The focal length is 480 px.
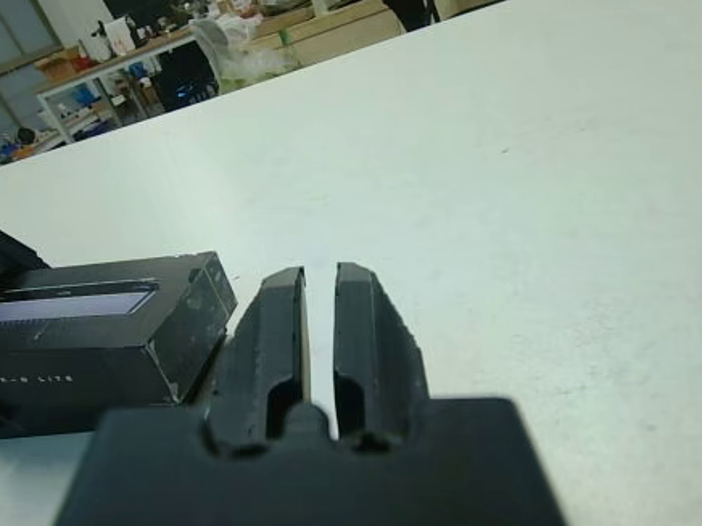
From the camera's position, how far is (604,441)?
0.384ft

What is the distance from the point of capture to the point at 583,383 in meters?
0.132

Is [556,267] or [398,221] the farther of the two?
[398,221]

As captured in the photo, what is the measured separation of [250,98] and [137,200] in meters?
0.250

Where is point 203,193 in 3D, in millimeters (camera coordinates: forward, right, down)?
(363, -113, -53)

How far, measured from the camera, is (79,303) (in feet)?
0.576

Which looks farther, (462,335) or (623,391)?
(462,335)

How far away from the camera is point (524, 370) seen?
0.141 m

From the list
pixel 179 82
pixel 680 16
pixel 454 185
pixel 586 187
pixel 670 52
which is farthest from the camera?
pixel 179 82

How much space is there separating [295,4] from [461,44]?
264.8 cm

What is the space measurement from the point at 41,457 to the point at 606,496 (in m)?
0.184

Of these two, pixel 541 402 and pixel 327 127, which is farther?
pixel 327 127

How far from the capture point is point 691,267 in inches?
6.17

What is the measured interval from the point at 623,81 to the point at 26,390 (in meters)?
0.341

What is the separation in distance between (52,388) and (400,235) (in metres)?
0.155

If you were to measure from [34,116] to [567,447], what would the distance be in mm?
5221

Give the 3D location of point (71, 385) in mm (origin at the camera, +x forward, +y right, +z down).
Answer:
(160, -98, 43)

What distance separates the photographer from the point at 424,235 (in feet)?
0.721

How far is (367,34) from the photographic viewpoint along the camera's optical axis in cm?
255.8

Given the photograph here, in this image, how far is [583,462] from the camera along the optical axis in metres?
0.114

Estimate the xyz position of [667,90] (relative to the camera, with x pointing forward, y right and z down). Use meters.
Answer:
(0.266, 0.165, -0.090)

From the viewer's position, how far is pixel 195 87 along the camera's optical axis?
3.129 m

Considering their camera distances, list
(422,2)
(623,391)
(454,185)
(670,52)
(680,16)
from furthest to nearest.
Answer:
(422,2)
(680,16)
(670,52)
(454,185)
(623,391)
